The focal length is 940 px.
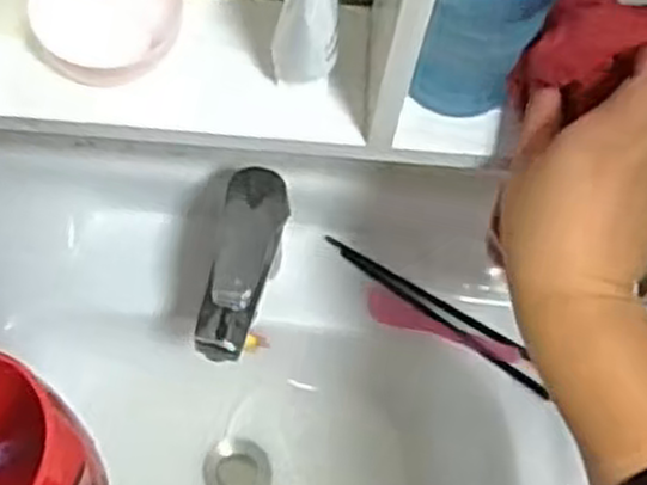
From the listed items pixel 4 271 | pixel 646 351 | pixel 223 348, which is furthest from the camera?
pixel 4 271

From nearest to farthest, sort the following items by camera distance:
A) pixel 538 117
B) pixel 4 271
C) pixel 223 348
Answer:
pixel 538 117 → pixel 223 348 → pixel 4 271

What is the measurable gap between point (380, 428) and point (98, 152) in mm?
333

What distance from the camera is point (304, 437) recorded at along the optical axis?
0.821m

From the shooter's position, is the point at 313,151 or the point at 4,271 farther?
the point at 4,271

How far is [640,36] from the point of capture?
1.488ft

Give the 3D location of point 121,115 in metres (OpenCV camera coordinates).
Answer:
(-0.114, -0.072, 0.518)

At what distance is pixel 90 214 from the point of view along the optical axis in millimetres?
783

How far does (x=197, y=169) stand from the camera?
791 millimetres

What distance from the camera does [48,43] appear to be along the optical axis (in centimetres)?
50.1

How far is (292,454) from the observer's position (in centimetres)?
82.1

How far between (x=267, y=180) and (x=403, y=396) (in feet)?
0.817

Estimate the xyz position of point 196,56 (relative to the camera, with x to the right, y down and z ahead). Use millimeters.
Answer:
(-73, -106, 531)

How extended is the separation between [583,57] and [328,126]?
0.143 m

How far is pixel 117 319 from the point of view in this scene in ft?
2.625

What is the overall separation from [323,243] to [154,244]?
14.4 cm

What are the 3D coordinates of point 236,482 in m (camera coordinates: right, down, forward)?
(-0.077, 0.209, 0.823)

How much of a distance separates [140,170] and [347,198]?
17.6cm

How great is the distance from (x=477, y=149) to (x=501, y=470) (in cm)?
33.6

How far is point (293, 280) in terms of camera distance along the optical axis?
805 mm

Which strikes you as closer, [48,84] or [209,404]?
[48,84]

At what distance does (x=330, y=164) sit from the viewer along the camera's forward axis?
784mm

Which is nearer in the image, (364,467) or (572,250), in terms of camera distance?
(572,250)
